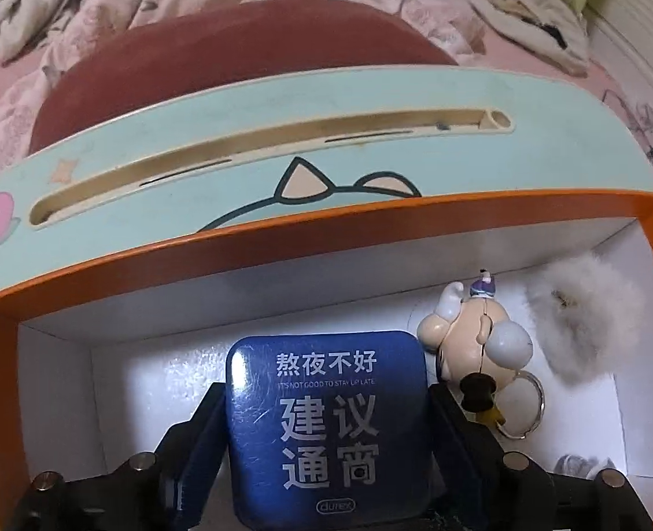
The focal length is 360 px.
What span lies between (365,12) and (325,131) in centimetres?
13.8

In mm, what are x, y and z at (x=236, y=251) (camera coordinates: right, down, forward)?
(-22, -4, 83)

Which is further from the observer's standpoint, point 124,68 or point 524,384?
point 124,68

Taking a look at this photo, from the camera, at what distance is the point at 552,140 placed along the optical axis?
185 mm

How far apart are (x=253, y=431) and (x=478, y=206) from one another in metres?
0.089

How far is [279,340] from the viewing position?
0.350 ft

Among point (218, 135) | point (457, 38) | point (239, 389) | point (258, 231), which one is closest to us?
point (258, 231)

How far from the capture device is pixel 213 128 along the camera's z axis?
0.164m

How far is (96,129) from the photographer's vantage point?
16.3cm

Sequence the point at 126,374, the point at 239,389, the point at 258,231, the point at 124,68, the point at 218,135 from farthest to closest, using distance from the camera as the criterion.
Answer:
the point at 124,68, the point at 218,135, the point at 126,374, the point at 239,389, the point at 258,231

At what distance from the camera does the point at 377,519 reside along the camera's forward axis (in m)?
0.087

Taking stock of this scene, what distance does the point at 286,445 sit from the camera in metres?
0.094

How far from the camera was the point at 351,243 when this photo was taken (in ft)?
0.303

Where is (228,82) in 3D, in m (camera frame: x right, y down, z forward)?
(-0.057, -0.109, 0.185)

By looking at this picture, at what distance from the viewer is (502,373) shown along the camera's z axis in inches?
4.20

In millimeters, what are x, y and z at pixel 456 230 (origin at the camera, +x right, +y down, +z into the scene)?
(37, -10, 96)

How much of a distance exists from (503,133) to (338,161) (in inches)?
4.06

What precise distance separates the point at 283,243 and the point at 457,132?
14.0 centimetres

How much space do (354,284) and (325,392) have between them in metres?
0.038

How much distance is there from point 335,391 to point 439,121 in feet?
0.506

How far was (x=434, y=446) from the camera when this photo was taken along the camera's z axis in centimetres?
9.7

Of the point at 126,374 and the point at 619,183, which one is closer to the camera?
the point at 126,374

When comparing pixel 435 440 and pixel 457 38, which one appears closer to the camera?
pixel 435 440
